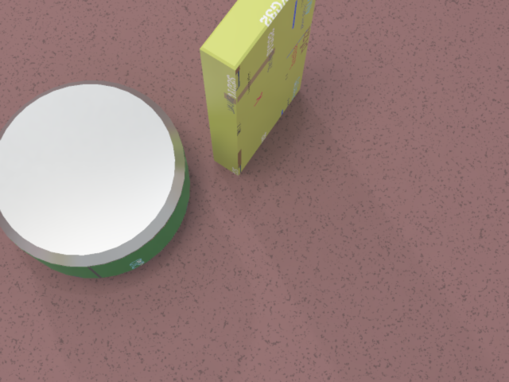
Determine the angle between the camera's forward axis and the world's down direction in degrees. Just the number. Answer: 18
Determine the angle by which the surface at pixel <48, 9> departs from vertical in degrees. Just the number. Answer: 90
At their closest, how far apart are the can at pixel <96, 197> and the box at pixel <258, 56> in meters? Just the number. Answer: 0.013
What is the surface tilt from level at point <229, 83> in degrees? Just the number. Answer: 90
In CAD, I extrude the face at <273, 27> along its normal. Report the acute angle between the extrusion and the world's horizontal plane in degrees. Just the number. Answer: 1
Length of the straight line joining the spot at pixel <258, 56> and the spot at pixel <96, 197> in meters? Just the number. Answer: 0.095
